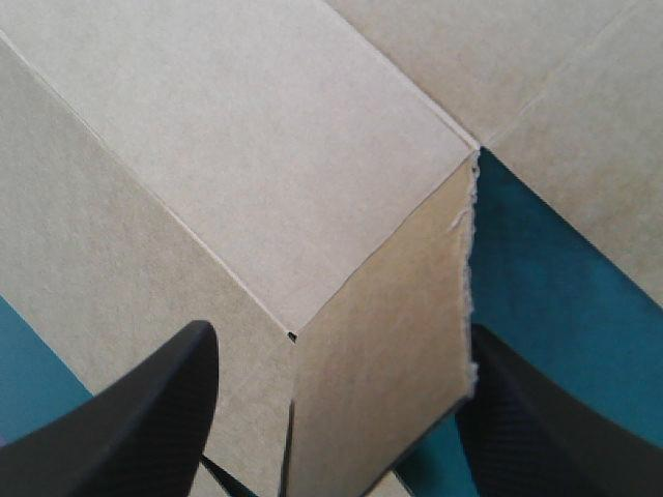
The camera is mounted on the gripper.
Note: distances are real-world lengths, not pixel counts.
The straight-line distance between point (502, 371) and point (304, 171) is 4.5 inches.
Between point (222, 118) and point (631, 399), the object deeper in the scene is point (222, 118).
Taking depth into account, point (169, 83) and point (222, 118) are 1.1 inches apart.
